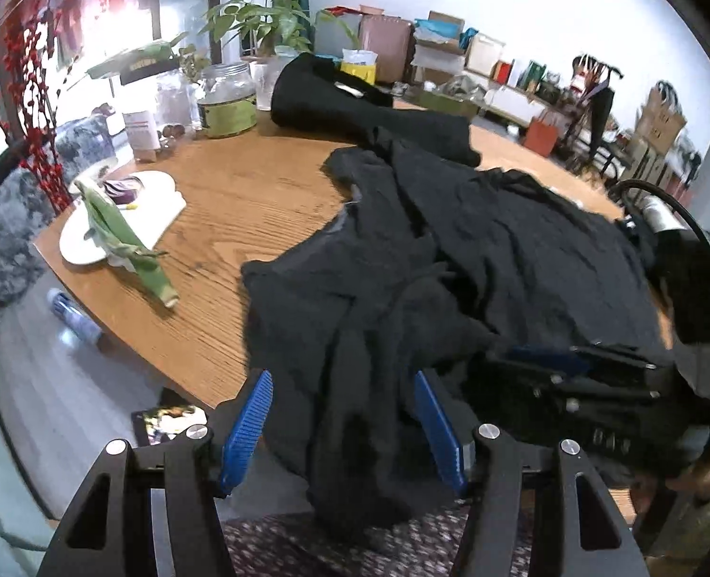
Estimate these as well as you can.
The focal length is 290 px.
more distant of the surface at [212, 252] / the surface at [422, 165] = The surface at [422, 165]
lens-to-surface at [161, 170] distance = 0.339 m
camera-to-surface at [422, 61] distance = 1.698 m
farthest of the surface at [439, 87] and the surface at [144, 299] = The surface at [439, 87]
